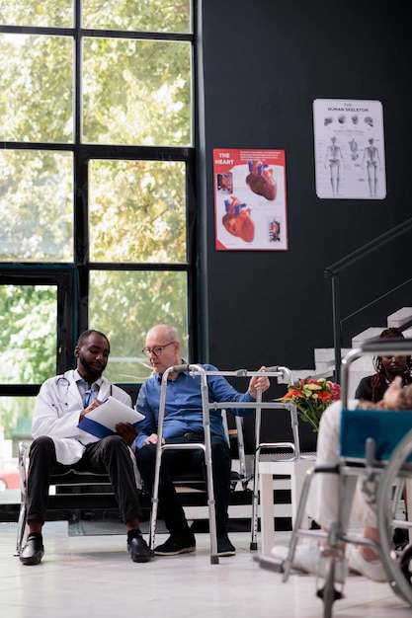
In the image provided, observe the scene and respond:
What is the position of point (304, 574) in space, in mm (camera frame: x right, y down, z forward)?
(285, 766, 2691)

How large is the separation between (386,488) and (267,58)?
509 cm

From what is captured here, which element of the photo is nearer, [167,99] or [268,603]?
[268,603]

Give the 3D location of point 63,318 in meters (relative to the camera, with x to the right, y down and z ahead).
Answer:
(-0.99, 0.07, 6.52)

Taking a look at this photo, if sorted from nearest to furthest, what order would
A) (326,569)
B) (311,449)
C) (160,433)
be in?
(326,569)
(160,433)
(311,449)

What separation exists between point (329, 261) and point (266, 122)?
110cm

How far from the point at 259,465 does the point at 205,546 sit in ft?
2.60

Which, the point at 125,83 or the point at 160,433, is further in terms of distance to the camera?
the point at 125,83

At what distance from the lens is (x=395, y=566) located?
7.33 ft

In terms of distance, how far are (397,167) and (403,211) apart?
341 mm

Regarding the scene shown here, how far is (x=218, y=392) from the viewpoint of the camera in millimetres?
4621

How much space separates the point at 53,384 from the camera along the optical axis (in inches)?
185

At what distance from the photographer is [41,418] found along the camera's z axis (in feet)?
14.8

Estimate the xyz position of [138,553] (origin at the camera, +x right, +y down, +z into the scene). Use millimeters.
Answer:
(-293, 1065, 4059)

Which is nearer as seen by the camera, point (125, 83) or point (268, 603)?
point (268, 603)

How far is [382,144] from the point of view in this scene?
690cm

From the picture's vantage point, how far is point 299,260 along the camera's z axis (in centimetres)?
665

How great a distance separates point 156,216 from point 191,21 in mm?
1517

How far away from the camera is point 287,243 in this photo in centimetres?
665

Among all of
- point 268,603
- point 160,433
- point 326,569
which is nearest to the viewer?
point 326,569

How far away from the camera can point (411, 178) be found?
6926mm

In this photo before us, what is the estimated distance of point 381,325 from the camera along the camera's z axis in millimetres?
6391

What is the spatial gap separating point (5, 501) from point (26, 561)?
7.69 feet
